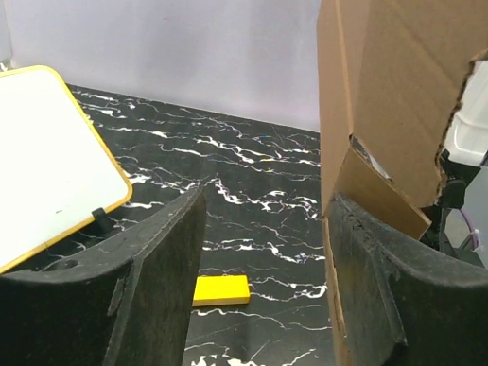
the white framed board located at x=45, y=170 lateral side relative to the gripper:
Left
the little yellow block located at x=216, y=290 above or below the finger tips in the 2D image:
Below
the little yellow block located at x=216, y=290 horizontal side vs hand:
Left
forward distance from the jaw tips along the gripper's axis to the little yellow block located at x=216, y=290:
66 mm
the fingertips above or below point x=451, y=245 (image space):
Above
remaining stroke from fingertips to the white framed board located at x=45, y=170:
177 mm
